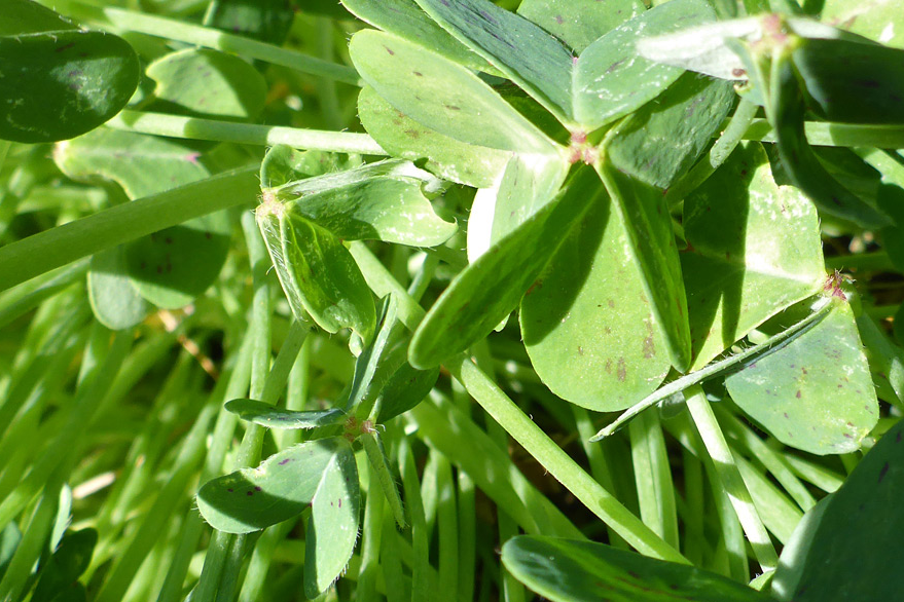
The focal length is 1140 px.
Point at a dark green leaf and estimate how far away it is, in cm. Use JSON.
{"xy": [24, 79], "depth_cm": 7.7}
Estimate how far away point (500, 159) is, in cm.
7.7
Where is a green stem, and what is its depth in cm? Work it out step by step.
Location: (213, 39)
Opposite edges: (73, 6), (357, 75)
Apparent size = √((357 − 73)² + (75 − 6)²) = 292 px
Actual size ≈ 2.5 cm
Depth = focal length × actual size / apparent size = 1140 × 2.5 / 292 = 9.8 cm
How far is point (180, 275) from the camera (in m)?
0.097
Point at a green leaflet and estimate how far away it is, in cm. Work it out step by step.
Location: (745, 252)
Opposite edges: (700, 367), (765, 152)
Apparent size = √((765 − 700)² + (367 − 152)²) = 225 px
Actual size ≈ 1.6 cm
Depth = focal length × actual size / apparent size = 1140 × 1.6 / 225 = 8.1 cm
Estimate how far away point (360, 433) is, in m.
0.077
